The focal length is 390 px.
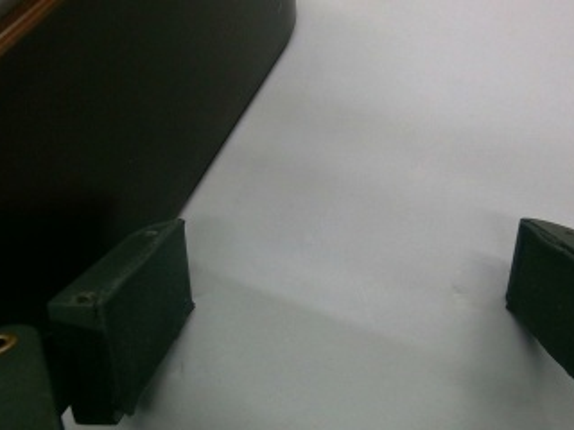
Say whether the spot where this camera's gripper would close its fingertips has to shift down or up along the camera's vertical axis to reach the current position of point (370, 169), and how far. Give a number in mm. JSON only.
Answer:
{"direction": "up", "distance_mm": 25}

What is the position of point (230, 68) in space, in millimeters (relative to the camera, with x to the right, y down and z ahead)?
(-22, -57, 154)

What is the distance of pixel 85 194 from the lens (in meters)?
0.112

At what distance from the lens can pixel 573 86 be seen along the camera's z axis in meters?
0.158

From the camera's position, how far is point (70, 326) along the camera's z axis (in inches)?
2.64

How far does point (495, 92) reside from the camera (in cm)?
16.2

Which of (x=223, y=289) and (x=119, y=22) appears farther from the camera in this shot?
(x=223, y=289)

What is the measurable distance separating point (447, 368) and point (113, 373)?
94 mm

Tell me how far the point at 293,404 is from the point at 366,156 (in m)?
0.094

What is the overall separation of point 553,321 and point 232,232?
0.105m

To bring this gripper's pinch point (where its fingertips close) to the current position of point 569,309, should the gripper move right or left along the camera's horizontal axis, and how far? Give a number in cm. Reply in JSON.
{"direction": "right", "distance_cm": 4.0}

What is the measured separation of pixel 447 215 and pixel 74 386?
0.398 feet

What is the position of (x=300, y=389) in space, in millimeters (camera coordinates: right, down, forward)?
(4, 54, 120)

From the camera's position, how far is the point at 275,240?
144 millimetres

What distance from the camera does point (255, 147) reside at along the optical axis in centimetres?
16.4

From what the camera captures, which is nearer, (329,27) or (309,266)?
(309,266)

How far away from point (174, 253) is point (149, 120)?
0.170ft

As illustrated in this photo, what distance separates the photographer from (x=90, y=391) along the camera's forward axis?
71 mm

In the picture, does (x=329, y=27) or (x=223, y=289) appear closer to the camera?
(x=223, y=289)

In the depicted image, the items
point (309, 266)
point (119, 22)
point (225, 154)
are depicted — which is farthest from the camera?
point (225, 154)

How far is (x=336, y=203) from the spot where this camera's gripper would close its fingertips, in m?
0.038

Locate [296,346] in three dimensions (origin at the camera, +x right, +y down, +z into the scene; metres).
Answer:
(0.003, 0.042, 0.125)

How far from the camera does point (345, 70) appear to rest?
179mm

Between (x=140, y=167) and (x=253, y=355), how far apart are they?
70 mm

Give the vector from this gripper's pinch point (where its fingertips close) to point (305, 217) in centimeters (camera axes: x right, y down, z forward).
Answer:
(-1.0, -0.5, 3.5)

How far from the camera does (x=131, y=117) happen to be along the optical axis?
11.8 cm

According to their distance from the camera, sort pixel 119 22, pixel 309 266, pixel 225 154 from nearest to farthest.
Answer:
1. pixel 119 22
2. pixel 309 266
3. pixel 225 154
